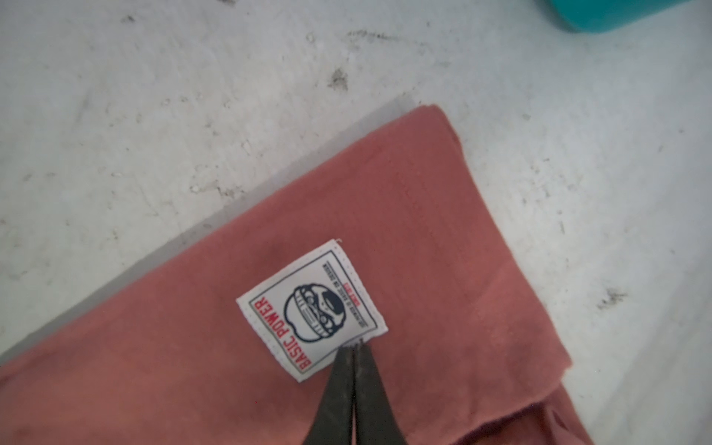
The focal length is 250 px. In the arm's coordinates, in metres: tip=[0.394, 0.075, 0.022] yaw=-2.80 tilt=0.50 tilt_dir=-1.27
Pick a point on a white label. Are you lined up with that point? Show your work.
White label: pixel (310, 311)
Going straight down, the gripper lands at: (352, 352)
Error right in the picture ≈ -0.017 m
Error up in the picture ≈ 0.019 m
Picture right, in the arm's axes = (cos(yaw), sin(yaw)) = (cos(-2.80), sin(-2.80)) = (-0.942, -0.335)
Picture up, in the arm's axes = (-sin(yaw), cos(yaw)) = (0.335, -0.942)
Move = error right × picture right + error up × picture up = -0.017 × (-0.942, -0.335) + 0.019 × (0.335, -0.942) = (0.022, -0.012) m
Goal = tip + move = (0.394, 0.075) + (0.022, -0.012) = (0.416, 0.063) m
Distance to move = √(0.022² + (-0.012)²) = 0.025 m
Lined up (within 0.02 m)? 0.025 ≥ 0.02, so no
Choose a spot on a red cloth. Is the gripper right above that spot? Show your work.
Red cloth: pixel (161, 369)
Going straight down, the gripper lands at: (352, 352)
Error right in the picture ≈ -0.071 m
Error up in the picture ≈ -0.001 m
Picture right, in the arm's axes = (cos(yaw), sin(yaw)) = (cos(-2.80), sin(-2.80)) = (-0.942, -0.335)
Picture up, in the arm's axes = (-sin(yaw), cos(yaw)) = (0.335, -0.942)
Move = error right × picture right + error up × picture up = -0.071 × (-0.942, -0.335) + (-0.001) × (0.335, -0.942) = (0.067, 0.025) m
Goal = tip + move = (0.394, 0.075) + (0.067, 0.025) = (0.461, 0.100) m
Distance to move = √(0.067² + 0.025²) = 0.072 m
Lined up (within 0.02 m)? 0.072 ≥ 0.02, so no
